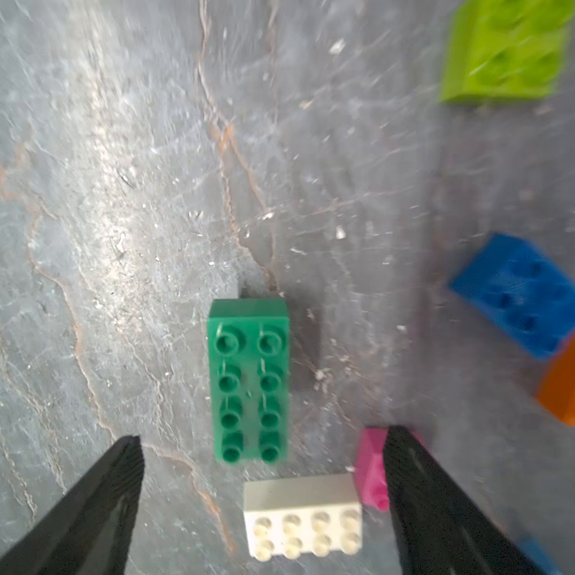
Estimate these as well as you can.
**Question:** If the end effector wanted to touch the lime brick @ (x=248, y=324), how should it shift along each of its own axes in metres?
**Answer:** 0.004 meters left, 0.019 meters up, 0.039 meters forward.

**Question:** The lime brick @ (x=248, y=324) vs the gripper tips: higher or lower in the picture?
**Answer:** Higher.

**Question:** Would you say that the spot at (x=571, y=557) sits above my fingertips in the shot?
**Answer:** No.

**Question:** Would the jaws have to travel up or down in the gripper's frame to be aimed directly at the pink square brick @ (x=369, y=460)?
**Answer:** Down.

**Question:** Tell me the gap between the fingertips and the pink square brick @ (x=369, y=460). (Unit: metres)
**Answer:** About 0.103 meters.

